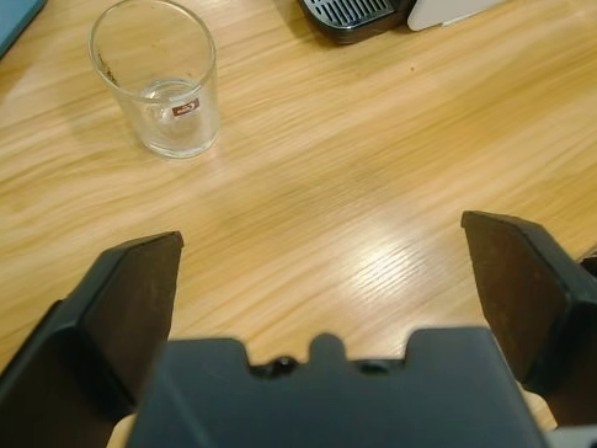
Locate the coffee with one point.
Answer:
(168, 107)

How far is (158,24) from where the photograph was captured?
267 millimetres

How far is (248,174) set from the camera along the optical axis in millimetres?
314

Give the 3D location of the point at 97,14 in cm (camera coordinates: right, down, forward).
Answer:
(-16.7, -17.4, 32.9)

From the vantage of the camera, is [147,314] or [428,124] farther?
[428,124]

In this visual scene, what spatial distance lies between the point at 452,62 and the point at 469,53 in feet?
0.079

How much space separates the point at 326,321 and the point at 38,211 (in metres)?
0.233

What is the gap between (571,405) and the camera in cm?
7.1

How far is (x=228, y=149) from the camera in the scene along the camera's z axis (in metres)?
0.317

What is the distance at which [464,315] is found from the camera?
0.311 m

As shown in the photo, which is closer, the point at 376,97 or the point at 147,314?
the point at 147,314

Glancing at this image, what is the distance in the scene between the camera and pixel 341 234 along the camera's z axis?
31.3 centimetres

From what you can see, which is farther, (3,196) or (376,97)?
(376,97)

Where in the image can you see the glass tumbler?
(158, 78)

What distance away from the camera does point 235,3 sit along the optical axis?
1.158 ft

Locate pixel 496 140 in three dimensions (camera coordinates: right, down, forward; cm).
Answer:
(19.5, -8.2, 36.0)

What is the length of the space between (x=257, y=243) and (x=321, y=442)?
26.1 centimetres

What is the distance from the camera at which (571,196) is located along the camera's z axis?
1.173ft
